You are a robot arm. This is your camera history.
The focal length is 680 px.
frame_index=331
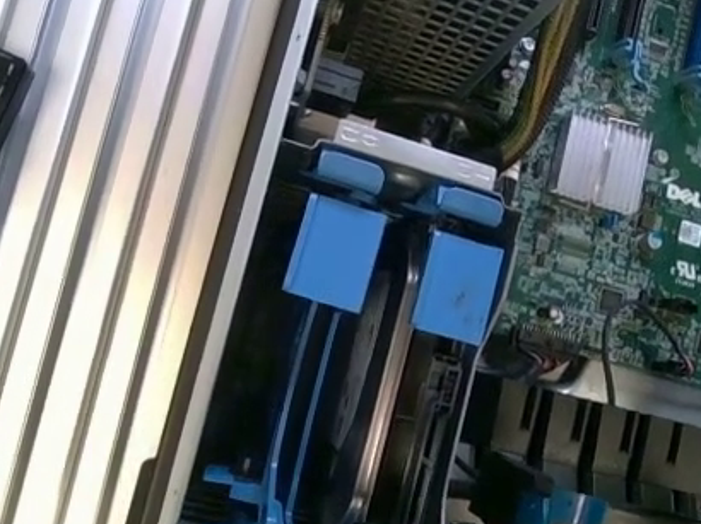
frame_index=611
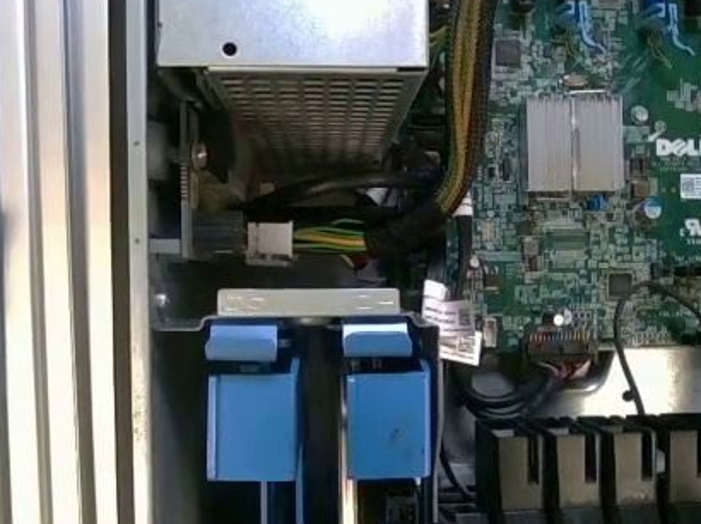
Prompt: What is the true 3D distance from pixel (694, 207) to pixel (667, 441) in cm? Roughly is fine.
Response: 13 cm

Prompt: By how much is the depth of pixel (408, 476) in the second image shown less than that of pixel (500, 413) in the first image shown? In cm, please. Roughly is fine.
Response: 7 cm

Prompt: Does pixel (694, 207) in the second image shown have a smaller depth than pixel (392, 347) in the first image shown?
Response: no

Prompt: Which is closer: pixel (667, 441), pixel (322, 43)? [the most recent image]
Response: pixel (322, 43)

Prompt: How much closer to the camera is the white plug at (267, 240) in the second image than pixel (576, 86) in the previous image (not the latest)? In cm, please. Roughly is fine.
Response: 12 cm

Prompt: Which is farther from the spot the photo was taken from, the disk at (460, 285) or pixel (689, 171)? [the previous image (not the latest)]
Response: pixel (689, 171)

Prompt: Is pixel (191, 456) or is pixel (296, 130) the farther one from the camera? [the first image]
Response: pixel (296, 130)

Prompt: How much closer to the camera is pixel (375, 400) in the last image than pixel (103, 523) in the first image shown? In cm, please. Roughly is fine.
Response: 15 cm

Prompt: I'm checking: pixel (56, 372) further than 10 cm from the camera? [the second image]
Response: yes

